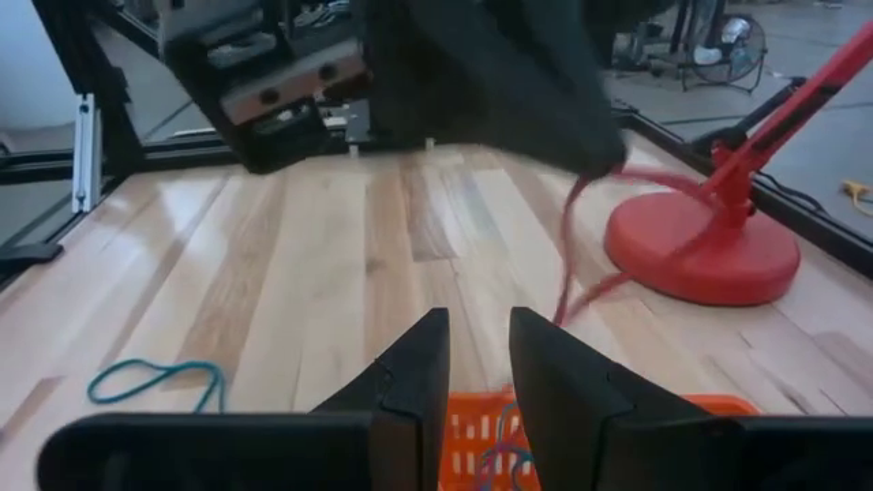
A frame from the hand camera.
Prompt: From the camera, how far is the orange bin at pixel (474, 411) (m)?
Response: 0.211m.

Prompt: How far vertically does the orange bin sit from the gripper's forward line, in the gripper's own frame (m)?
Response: Down by 0.091m.

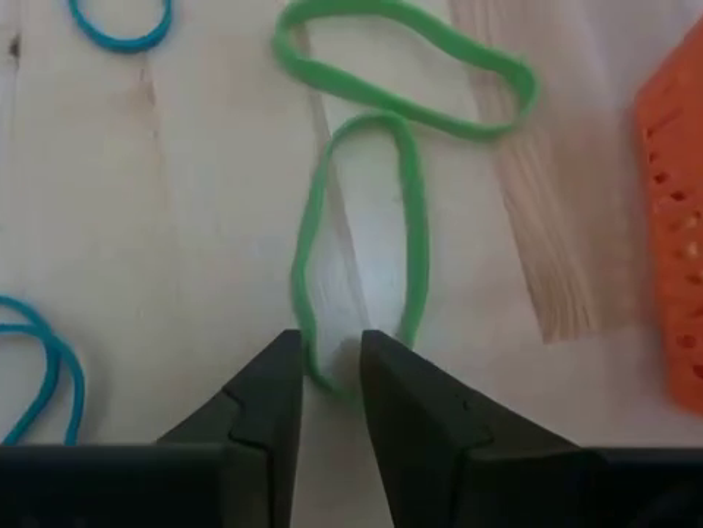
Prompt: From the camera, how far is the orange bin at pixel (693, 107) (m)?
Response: 0.109m.

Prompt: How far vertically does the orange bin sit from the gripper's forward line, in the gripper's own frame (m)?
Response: Up by 0.052m.

